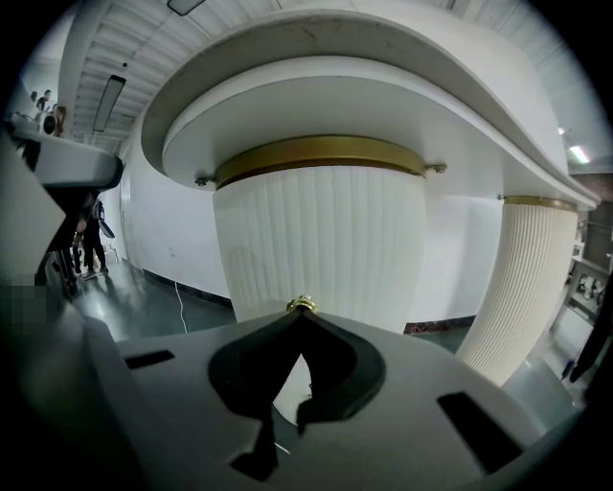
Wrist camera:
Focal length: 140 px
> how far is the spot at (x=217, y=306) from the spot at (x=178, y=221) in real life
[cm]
72.1 centimetres
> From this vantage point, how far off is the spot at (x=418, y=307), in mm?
593 millimetres
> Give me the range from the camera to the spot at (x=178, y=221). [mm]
896 millimetres
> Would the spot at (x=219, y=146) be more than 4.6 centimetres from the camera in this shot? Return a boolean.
true
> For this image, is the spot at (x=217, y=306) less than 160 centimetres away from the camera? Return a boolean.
true
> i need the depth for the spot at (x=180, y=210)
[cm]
86.8 centimetres
